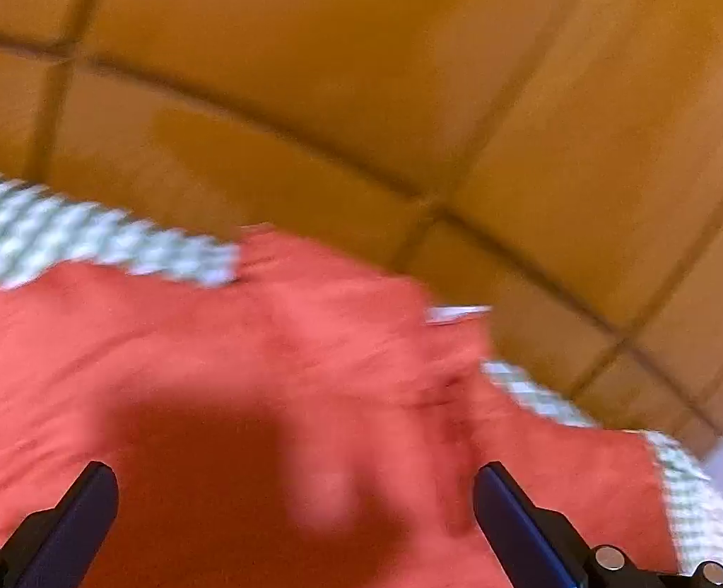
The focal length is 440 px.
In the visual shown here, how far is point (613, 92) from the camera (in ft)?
1.233

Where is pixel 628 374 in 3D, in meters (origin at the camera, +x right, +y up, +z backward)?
(0.475, -0.122, -0.649)

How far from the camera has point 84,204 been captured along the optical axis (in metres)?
0.364

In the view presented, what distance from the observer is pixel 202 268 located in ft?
1.281

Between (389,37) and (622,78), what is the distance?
256 millimetres

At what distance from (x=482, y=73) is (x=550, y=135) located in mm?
99

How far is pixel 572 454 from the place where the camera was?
0.361 m

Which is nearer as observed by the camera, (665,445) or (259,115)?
(259,115)

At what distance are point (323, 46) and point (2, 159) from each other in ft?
1.220

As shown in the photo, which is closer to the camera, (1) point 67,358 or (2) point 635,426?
(1) point 67,358

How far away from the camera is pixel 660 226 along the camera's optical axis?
1.552 feet

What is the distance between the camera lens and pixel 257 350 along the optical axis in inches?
9.52

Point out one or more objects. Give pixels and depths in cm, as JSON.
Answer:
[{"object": "garment", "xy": [191, 369], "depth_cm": 20.9}]

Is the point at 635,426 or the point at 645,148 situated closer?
the point at 645,148

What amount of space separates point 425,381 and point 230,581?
19.0cm

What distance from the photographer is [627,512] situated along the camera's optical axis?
0.334 metres

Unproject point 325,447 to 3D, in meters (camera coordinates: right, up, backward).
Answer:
(-0.019, -0.083, -0.226)

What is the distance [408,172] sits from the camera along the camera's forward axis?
441mm
